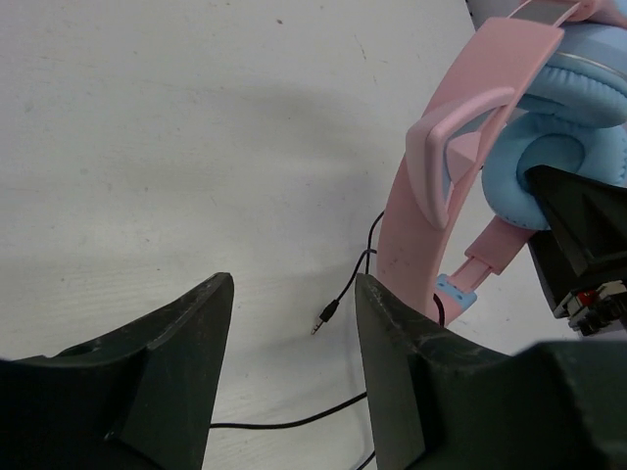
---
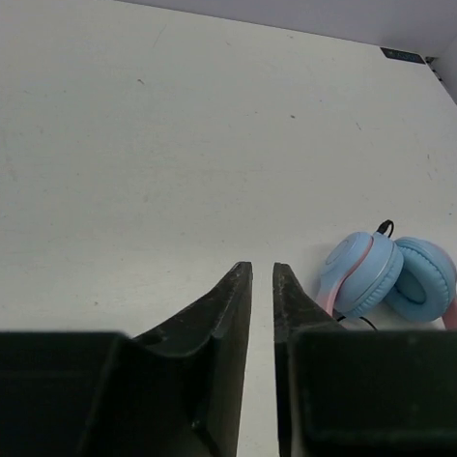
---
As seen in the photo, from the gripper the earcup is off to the right.
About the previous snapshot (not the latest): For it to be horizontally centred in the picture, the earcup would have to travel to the left.
